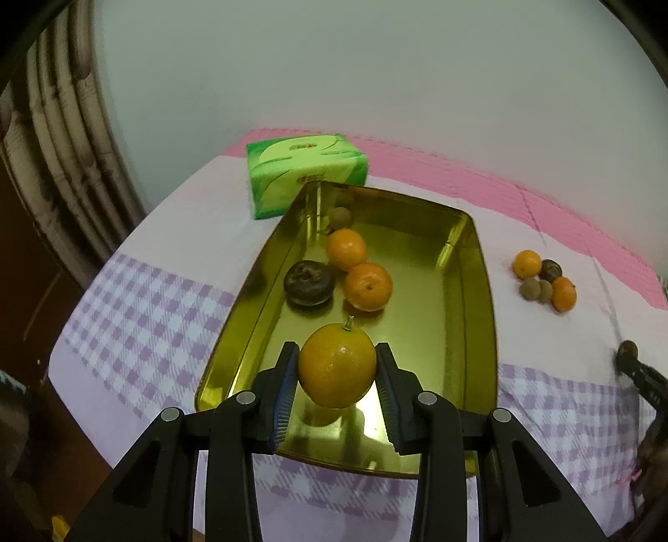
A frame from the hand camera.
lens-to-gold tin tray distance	8 in
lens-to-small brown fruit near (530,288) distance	9 in
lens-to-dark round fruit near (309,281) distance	8 in
